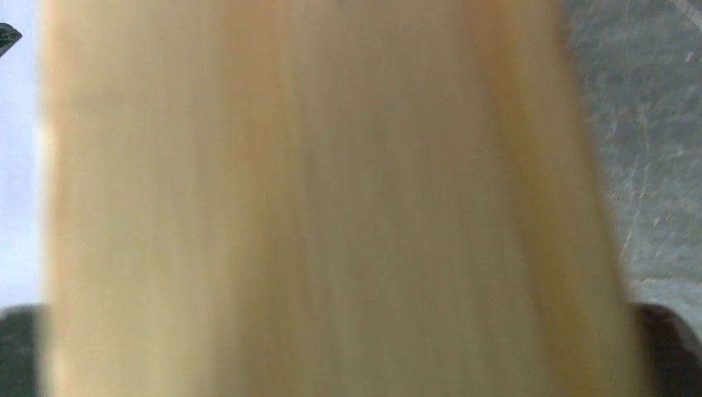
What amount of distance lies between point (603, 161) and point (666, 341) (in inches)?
11.52

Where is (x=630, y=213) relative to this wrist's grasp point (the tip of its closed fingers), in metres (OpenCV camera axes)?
(0.206, -0.007, 0.108)

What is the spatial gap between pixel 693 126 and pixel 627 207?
6.4cm

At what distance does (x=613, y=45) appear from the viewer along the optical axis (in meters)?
0.27

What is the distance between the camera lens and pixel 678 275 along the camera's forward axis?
0.24m

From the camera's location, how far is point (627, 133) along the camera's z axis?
259 millimetres

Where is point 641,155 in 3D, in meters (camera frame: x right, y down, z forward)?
(0.209, -0.032, 0.254)

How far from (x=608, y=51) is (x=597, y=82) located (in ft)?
0.07

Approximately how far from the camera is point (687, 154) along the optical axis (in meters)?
0.24

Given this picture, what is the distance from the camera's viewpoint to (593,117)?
27.4cm

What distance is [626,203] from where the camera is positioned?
0.26 meters

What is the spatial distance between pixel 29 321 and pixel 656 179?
0.33 metres

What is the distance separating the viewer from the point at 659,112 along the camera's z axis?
248 mm

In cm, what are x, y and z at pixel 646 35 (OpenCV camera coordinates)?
(21.1, -11.7, 25.3)

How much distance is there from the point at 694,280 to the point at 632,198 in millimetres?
63

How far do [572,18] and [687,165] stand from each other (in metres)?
0.14

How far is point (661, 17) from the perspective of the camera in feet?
0.81

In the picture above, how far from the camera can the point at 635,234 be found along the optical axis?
256 millimetres

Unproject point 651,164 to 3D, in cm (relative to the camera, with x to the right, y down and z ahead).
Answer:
(21.3, -2.5, 25.1)

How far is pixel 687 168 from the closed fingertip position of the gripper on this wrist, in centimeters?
24.8
